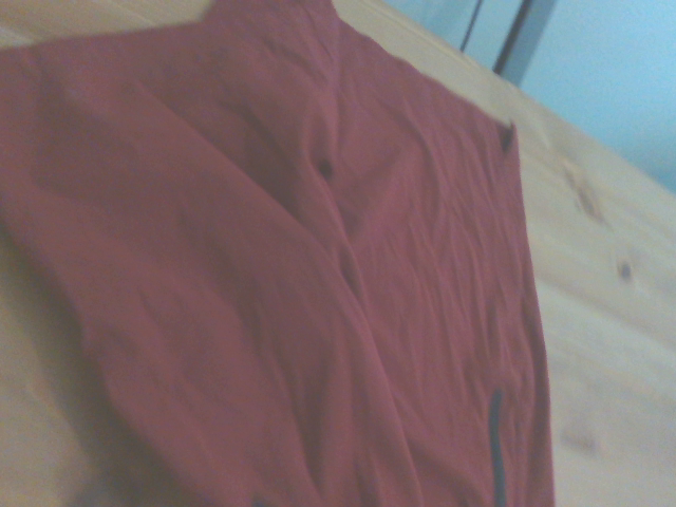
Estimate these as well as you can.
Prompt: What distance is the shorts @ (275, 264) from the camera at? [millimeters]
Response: 321 mm

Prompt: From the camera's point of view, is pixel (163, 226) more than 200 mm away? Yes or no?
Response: yes

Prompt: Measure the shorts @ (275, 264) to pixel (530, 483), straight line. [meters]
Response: 0.209 m

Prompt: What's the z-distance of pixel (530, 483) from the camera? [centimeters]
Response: 38.8 cm

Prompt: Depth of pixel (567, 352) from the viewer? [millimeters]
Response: 457 mm

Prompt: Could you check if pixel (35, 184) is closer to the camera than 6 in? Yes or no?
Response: no

